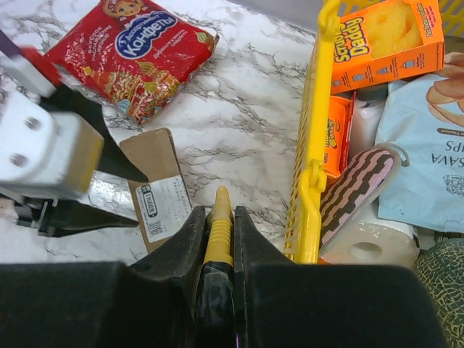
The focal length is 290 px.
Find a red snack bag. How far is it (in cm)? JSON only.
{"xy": [131, 51], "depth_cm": 46.6}
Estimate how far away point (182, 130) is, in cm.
48.6
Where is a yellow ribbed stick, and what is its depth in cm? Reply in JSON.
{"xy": [220, 217], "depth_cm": 12.7}
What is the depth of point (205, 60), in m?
0.499
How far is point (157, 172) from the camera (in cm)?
38.7
